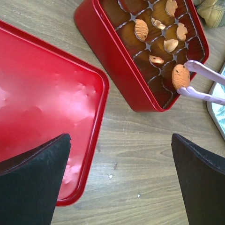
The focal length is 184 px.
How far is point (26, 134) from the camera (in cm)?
21.1
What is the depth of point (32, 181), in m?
0.094
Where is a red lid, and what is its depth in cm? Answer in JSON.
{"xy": [22, 93], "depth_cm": 20.9}
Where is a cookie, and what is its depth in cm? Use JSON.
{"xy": [180, 76], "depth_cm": 26.2}
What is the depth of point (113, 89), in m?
0.286
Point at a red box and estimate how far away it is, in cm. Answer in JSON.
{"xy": [116, 66], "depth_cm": 25.4}
